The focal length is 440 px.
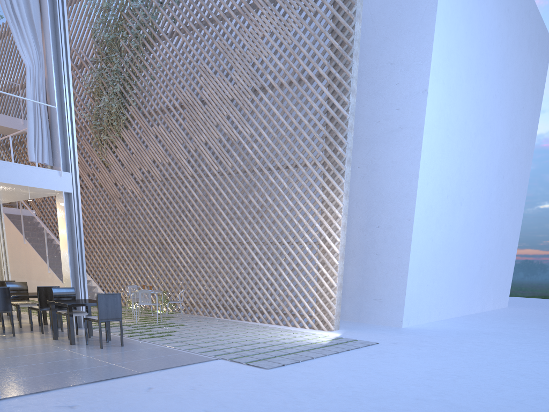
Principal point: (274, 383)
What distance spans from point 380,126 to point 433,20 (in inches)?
40.0

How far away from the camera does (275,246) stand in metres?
6.25

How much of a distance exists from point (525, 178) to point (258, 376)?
8036mm

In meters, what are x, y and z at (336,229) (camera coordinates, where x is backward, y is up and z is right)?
(-4.54, 1.59, 0.64)

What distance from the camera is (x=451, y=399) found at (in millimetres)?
2400

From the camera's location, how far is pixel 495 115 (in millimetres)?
6277

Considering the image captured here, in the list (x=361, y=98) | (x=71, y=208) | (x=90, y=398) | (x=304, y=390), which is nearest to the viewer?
(x=90, y=398)

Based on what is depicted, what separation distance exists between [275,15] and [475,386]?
420 cm

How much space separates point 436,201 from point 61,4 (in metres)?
4.18

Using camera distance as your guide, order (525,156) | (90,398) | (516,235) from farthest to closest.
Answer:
(516,235) > (525,156) > (90,398)

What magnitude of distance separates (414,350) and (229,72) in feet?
11.9

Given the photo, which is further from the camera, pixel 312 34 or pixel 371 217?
pixel 371 217

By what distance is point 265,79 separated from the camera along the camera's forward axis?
15.1ft

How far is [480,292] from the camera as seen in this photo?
7.36 meters

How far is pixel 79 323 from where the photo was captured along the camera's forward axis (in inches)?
170

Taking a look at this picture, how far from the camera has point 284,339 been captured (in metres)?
4.05

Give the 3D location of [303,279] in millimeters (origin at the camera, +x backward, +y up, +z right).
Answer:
(-4761, 1124, 315)

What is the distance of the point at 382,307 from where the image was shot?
5.37 metres

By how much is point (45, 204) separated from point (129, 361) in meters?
5.61

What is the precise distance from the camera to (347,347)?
148 inches

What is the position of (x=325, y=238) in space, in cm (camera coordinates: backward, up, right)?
(-453, 149, 53)

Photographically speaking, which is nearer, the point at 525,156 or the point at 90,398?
the point at 90,398

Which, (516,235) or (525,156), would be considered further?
(516,235)
